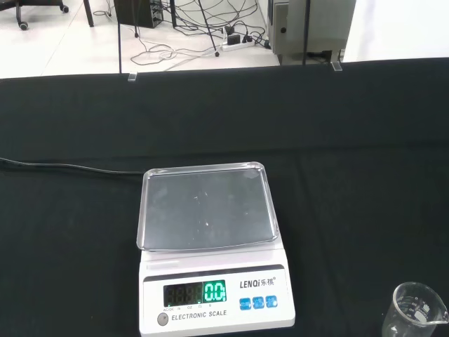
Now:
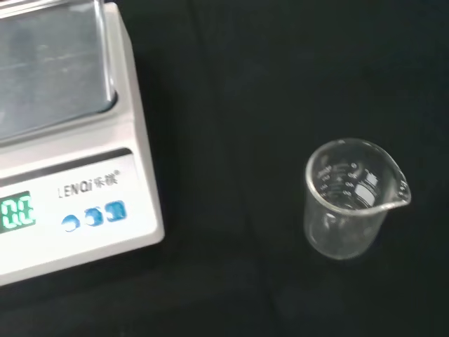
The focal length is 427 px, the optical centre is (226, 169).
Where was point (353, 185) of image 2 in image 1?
[414, 310]
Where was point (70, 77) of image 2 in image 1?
[249, 217]
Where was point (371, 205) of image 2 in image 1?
[424, 324]
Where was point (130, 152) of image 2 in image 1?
[283, 267]
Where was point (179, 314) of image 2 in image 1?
out of view
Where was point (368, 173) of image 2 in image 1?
[424, 304]
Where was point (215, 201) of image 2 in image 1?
[324, 306]
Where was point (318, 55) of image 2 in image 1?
[387, 223]
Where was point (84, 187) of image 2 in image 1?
[255, 284]
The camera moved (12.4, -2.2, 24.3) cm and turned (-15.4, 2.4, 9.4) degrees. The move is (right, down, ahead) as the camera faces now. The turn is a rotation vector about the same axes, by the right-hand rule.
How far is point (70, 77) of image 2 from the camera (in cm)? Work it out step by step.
Match in image 1: (249, 217)
Lens distortion: small
Without the rotation = (249, 217) rotated by (15.4, -2.4, -9.4) degrees = (229, 99)
Shift in x = 229 − 70 = 159 px
Pixels from centre = 229 − 226 = 3 px
Depth = (focal length × move right − pixels from centre × move ahead) / shift = (427 × 12.4 − 3 × 24.3) / 159 = (5294.8 − 72.9) / 159 = 5221.9 / 159 = 32.8 cm
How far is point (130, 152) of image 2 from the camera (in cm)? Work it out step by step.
Match in image 1: (283, 267)
Lens distortion: small
Without the rotation = (283, 267) rotated by (15.4, -2.4, -9.4) degrees = (269, 142)
Shift in x = 269 − 130 = 139 px
Pixels from centre = 269 − 226 = 43 px
Depth = (focal length × move right − pixels from centre × move ahead) / shift = (427 × 12.4 − 43 × 24.3) / 139 = (5294.8 − 1044.9) / 139 = 4249.9 / 139 = 30.6 cm
